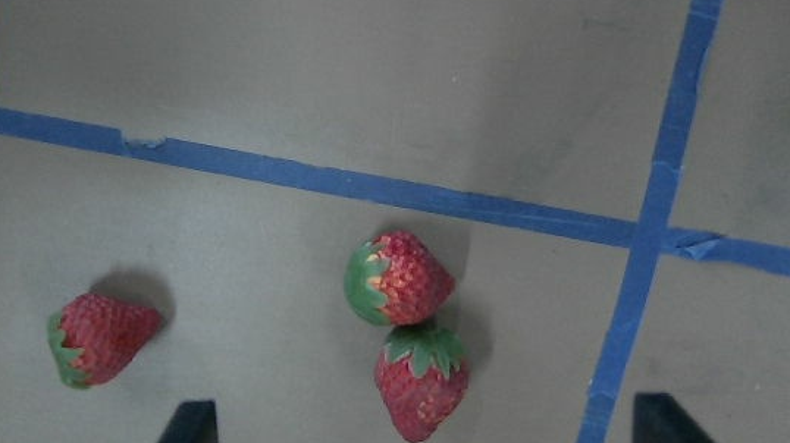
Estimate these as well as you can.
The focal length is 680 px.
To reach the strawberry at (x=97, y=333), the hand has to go left.
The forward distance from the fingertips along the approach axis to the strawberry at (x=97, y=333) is 3 inches.
